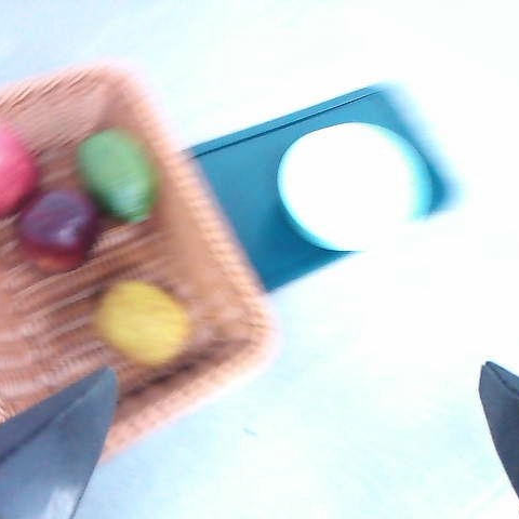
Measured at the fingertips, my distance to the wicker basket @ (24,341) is three hundred twenty-five millimetres.
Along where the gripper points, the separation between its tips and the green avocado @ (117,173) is two hundred seventy-four millimetres.
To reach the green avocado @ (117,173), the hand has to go left.
